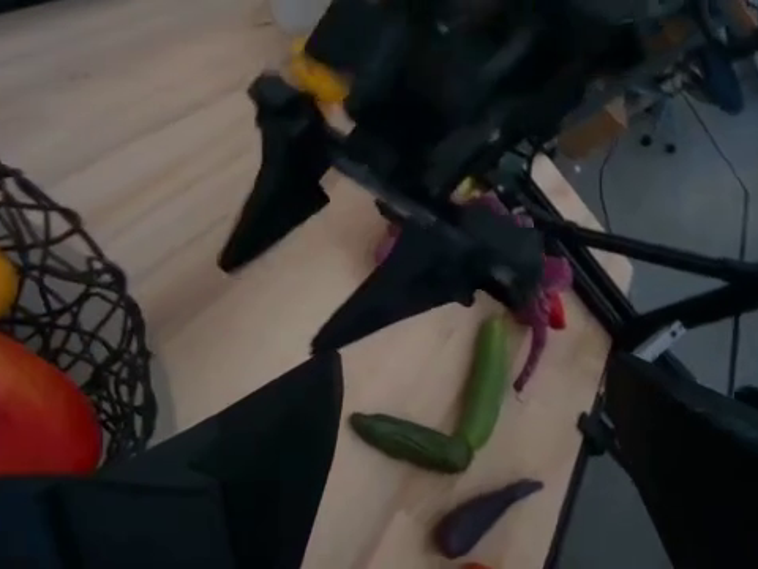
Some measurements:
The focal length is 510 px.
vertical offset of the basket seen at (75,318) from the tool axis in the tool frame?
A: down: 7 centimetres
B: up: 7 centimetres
A
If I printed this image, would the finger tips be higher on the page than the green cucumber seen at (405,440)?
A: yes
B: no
A
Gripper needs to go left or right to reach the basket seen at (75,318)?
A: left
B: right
A
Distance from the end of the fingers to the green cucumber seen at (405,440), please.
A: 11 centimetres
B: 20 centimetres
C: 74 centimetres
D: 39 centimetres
D
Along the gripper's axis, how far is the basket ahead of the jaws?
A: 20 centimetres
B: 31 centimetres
A
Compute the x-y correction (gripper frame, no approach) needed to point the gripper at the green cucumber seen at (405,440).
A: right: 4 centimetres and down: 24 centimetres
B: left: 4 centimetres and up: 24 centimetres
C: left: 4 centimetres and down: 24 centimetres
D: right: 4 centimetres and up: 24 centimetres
C
